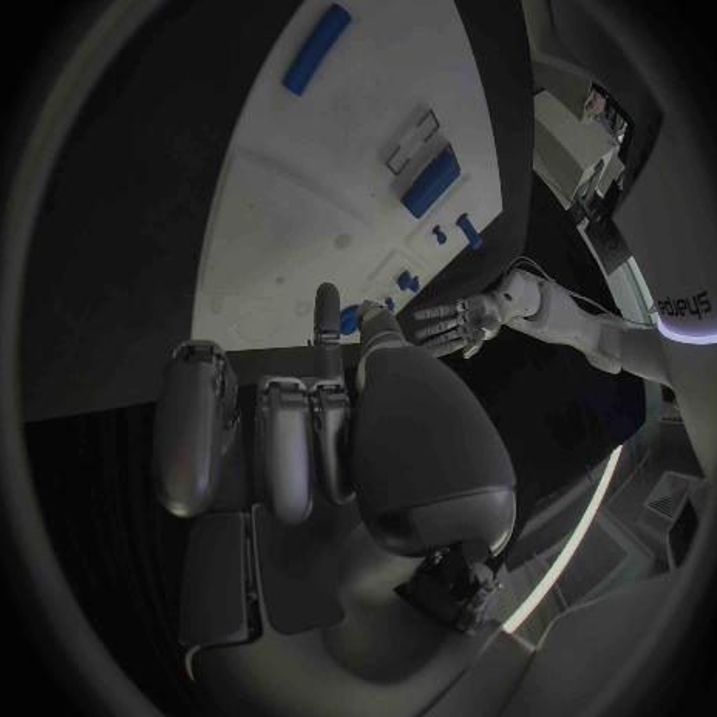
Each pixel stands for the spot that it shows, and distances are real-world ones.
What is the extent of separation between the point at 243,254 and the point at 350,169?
10.8cm

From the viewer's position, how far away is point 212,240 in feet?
0.413

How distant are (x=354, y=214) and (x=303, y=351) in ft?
0.789

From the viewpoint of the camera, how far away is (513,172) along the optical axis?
0.223 metres

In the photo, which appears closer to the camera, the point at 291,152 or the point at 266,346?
the point at 291,152

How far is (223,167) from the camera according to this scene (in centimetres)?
10.3

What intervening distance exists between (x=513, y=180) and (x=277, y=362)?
0.488 metres

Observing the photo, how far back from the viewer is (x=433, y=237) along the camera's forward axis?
0.274 m

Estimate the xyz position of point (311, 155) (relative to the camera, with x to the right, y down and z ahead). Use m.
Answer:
(-0.036, -0.124, 0.128)

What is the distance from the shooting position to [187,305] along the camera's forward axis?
6.62 inches

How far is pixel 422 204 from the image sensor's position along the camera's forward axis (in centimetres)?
17.8

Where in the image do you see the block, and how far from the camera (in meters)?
(430, 180), 0.163 meters

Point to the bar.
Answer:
(317, 51)

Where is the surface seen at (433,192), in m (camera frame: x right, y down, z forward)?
(0.073, -0.129, 0.169)

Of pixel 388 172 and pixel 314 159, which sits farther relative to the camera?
pixel 388 172

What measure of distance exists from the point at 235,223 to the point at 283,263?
0.061m

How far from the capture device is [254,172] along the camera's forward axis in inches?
4.20

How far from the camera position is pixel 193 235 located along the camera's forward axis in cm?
12.7

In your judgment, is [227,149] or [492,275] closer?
[227,149]
